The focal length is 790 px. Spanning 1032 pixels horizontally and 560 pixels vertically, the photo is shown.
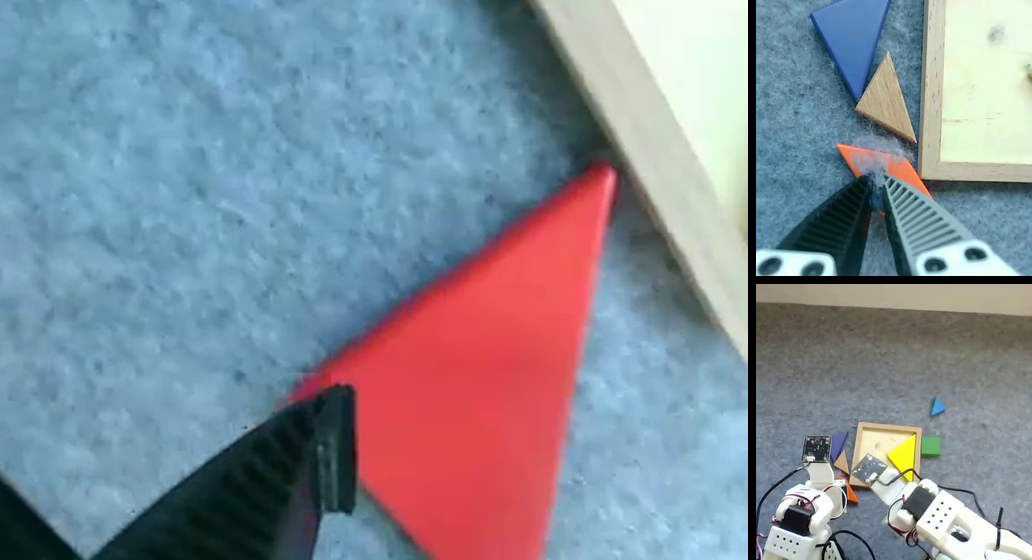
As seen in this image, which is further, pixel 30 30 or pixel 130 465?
pixel 130 465

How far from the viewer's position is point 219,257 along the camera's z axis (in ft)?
0.447

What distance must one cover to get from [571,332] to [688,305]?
0.075ft

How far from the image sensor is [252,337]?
14.1 cm

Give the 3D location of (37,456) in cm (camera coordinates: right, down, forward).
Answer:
(-6.2, 3.2, 15.0)

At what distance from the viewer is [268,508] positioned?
3.77 inches

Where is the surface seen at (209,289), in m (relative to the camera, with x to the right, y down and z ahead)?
(-0.028, 0.002, 0.138)

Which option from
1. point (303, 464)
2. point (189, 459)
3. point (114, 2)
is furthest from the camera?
point (189, 459)

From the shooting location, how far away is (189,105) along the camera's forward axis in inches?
5.05

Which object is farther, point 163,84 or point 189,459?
point 189,459

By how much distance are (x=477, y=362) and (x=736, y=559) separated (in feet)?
0.218

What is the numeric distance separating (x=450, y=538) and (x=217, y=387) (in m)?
0.050

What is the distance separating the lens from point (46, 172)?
13.3cm

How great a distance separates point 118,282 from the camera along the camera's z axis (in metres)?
0.139

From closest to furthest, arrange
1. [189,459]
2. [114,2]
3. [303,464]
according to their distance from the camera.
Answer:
[303,464], [114,2], [189,459]

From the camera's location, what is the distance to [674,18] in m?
0.118

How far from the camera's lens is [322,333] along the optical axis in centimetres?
14.0

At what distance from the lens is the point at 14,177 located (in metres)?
0.134

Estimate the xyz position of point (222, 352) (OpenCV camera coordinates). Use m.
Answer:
(-0.027, 0.013, 0.142)

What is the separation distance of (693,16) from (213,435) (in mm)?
108

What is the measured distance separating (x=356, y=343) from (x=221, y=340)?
0.024 m

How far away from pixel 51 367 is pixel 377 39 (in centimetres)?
8.1

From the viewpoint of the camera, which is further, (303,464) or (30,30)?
(30,30)
